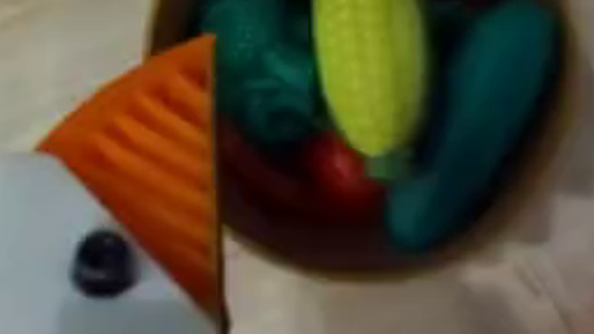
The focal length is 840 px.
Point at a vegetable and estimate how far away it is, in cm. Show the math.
Location: (502, 61)
Edge pixels: (410, 249), (533, 2)
Span in the image = sqrt((533 - 410)**2 + (249 - 2)**2) = 276 px
Real span ~ 8.7 cm
Distance = focal length * real span / span in the image = 840 * 8.7 / 276 = 26.5 cm
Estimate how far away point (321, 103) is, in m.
0.29
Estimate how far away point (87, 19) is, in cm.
38.9
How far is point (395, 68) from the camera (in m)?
0.24
